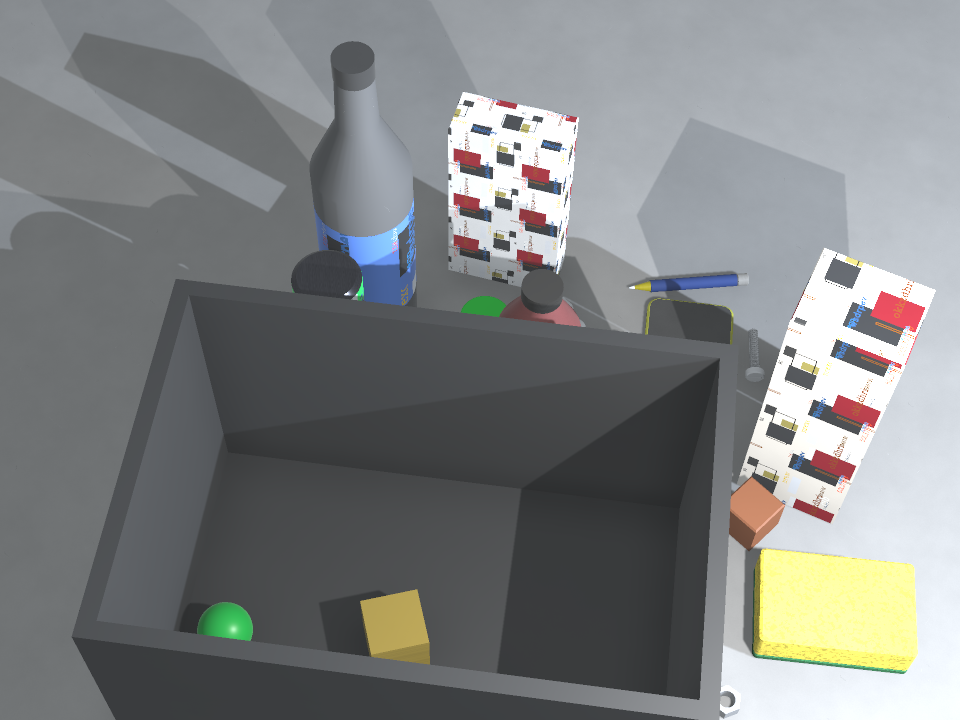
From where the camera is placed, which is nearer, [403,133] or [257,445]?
[257,445]

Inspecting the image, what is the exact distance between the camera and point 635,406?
1094 millimetres

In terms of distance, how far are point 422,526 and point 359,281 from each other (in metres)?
0.195

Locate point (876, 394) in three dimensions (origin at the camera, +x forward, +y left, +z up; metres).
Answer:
(1.053, -0.267, -0.023)

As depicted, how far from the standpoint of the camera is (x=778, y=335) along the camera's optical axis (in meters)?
1.303

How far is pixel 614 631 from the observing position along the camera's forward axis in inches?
45.54

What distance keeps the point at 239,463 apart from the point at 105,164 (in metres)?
0.335

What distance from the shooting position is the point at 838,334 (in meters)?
1.026

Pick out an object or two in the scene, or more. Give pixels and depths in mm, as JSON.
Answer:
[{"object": "nut", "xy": [734, 698], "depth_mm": 1126}, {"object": "sponge", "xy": [834, 611], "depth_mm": 1132}]

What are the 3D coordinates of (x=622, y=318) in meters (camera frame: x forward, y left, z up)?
(1.310, -0.119, 0.035)

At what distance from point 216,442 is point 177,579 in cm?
12.0

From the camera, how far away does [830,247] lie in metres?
1.353

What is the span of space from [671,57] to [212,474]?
604mm

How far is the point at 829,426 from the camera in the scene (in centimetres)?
110.8

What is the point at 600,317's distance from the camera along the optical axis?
1310 millimetres

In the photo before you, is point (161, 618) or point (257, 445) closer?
point (161, 618)

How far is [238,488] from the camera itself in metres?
1.216

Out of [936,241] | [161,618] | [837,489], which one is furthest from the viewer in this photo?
[936,241]
